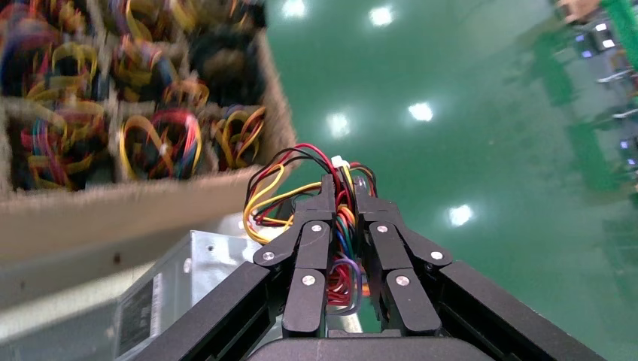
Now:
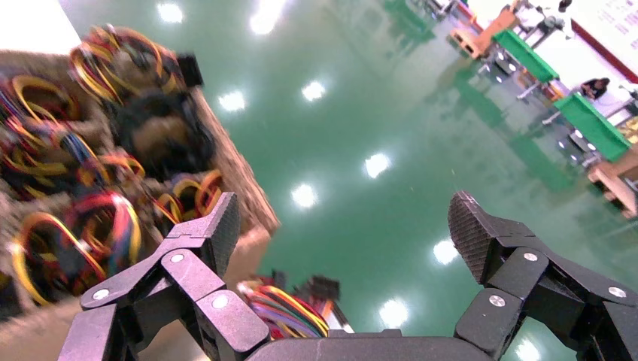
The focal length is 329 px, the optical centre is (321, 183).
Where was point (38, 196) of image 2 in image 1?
[132, 97]
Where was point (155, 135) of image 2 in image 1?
[220, 65]
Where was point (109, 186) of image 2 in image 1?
[183, 106]
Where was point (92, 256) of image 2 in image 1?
[168, 154]
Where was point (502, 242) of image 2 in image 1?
on the gripper
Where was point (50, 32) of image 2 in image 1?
out of view
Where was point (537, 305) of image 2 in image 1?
on the gripper
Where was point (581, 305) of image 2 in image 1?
on the gripper
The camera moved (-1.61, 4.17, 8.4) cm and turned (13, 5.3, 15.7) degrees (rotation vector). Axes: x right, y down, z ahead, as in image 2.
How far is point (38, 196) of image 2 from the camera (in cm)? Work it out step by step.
Match in image 1: (132, 97)
Lens distortion: small
Without the rotation = (132, 97) rotated by (-13, -5.3, -15.7) degrees = (86, 230)
Parallax in x = 86 - 38 = 48 px
Pixels from centre = 86 - 321 = -235 px
Depth = (focal length × move right - pixels from centre × move ahead) / parallax = (329 × (-1.61) - (-235) × 8.4) / 48 = (-529.69 - (-1974)) / 48 = 1444.31 / 48 = 30.1 cm
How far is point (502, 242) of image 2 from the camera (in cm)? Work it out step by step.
Match in image 1: it moves with the camera, so can't triangulate
Depth by eye ≈ 10.7 cm
